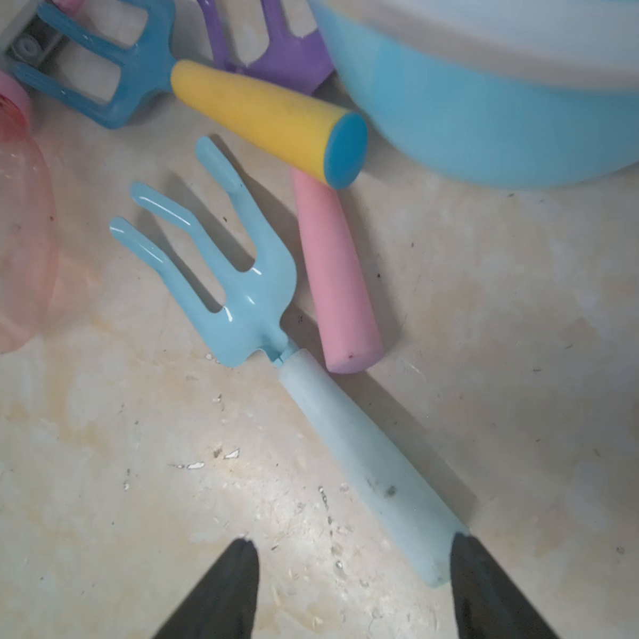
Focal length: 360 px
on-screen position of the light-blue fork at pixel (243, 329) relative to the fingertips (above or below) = above
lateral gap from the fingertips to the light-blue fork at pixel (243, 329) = left by 5.4 centimeters
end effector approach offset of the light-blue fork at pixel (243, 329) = 8.9 centimeters
